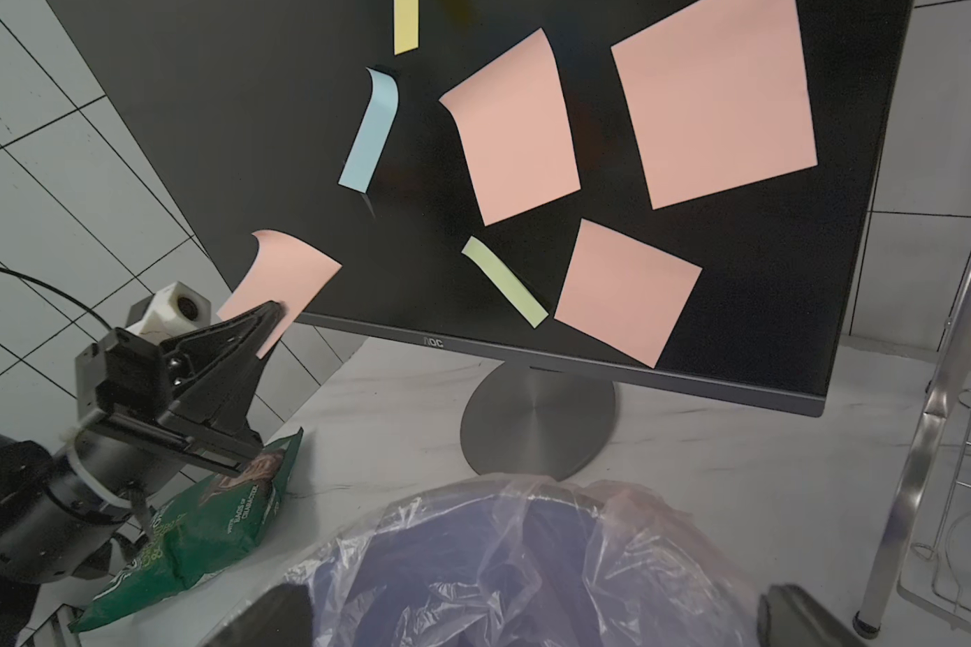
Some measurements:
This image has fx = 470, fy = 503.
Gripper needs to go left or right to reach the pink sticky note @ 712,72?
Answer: That's right.
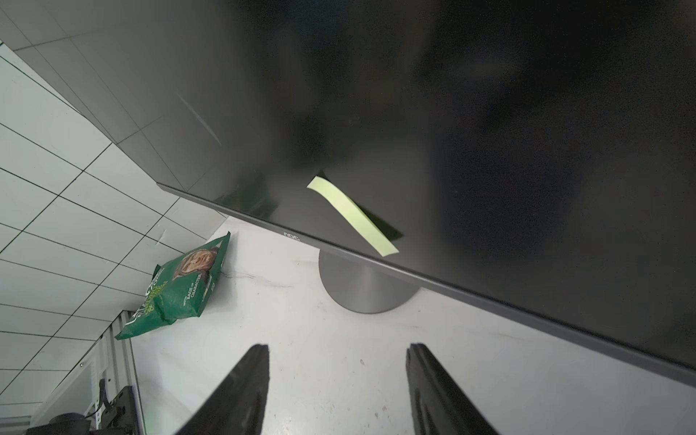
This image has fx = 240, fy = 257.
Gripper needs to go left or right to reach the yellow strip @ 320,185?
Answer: That's left.
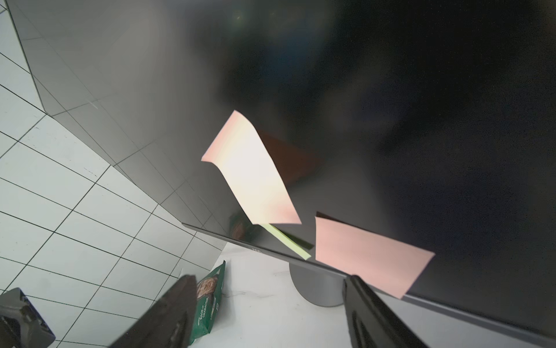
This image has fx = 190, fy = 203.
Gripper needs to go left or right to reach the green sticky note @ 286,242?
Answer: That's right.
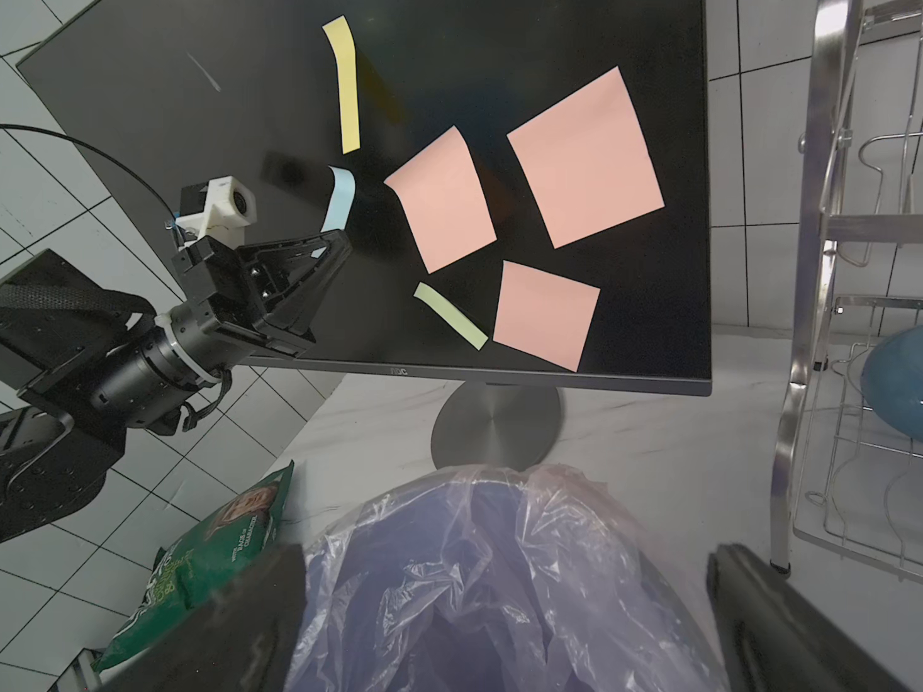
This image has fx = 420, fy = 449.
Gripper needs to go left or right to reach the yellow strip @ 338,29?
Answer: That's left.
